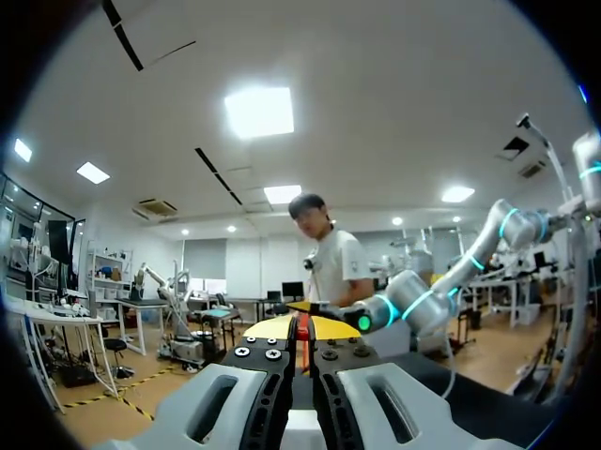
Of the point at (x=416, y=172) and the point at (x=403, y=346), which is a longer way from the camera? Measured from the camera, the farther of the point at (x=416, y=172) and the point at (x=403, y=346) is the point at (x=416, y=172).
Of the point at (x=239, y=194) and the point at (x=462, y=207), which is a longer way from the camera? Measured from the camera, the farther of the point at (x=239, y=194) and the point at (x=462, y=207) is the point at (x=462, y=207).
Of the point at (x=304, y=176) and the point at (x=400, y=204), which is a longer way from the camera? Measured from the camera, the farther of the point at (x=304, y=176) and the point at (x=400, y=204) is the point at (x=400, y=204).
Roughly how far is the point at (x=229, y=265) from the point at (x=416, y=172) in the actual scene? As the crow flies, the point at (x=229, y=265) to the point at (x=416, y=172) is 16.3 feet.
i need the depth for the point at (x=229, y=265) The depth of the point at (x=229, y=265) is 17.1 feet.
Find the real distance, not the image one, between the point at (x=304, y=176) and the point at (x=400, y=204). The 3D distance between the point at (x=304, y=176) and the point at (x=400, y=204) comes to 7.6 feet.
